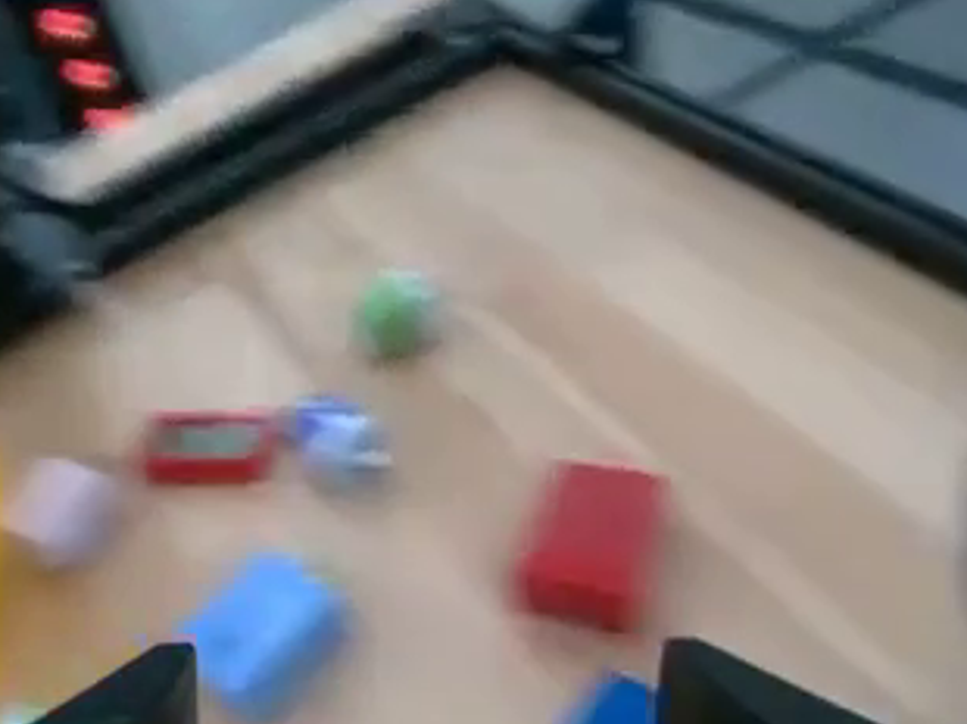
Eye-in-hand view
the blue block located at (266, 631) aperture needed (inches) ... 2.3
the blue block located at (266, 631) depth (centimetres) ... 37.8
